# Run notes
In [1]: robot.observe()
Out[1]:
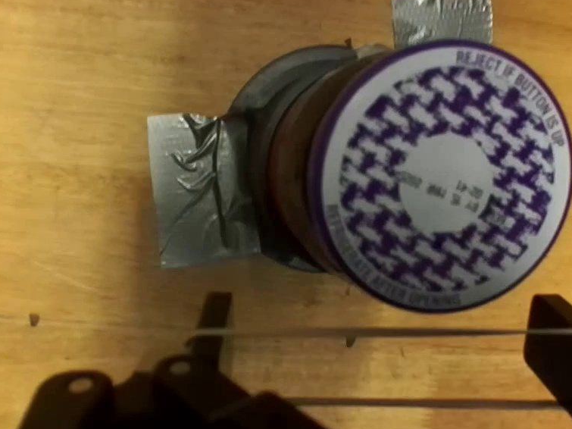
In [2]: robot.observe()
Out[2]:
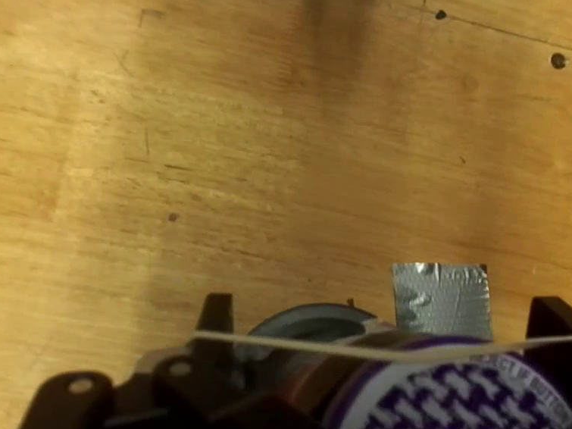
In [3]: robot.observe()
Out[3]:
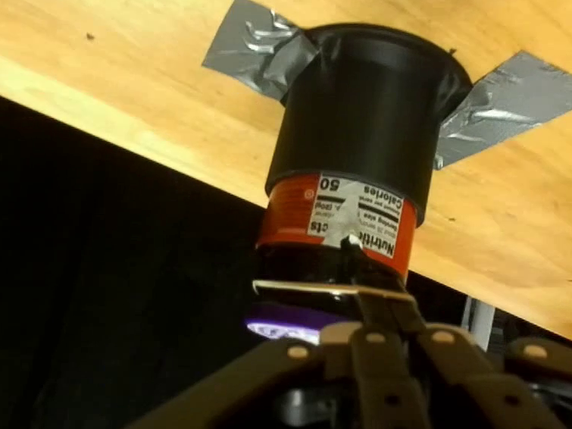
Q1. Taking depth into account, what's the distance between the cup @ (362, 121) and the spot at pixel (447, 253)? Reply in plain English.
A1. The distance is about 12.6 inches.

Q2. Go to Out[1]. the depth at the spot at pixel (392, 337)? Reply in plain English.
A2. Close to 11.2 inches.

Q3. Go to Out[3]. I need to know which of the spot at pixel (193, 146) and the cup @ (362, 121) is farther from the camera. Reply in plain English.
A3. Looks like the spot at pixel (193, 146).

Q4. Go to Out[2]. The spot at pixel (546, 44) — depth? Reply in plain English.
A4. Its depth is about 12.2 inches.

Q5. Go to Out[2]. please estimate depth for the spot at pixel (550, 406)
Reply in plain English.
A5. Roughly 5.1 inches from the viewpoint.

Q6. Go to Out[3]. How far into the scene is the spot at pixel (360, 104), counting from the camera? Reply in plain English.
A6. It's about 9.9 inches away.

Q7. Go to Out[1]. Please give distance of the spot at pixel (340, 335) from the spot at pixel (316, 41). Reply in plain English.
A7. 5.5 inches

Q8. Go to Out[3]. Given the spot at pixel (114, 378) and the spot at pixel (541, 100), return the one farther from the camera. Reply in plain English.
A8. It's the spot at pixel (114, 378).

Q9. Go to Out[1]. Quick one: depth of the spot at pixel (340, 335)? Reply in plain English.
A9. I'd say 10.8 inches.

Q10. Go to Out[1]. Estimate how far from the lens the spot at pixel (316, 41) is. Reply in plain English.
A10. Somewhere near 10.2 inches.

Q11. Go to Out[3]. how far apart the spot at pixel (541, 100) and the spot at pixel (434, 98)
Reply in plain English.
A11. 2.1 inches

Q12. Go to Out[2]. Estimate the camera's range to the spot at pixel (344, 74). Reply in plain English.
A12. 11.4 inches, roughly.

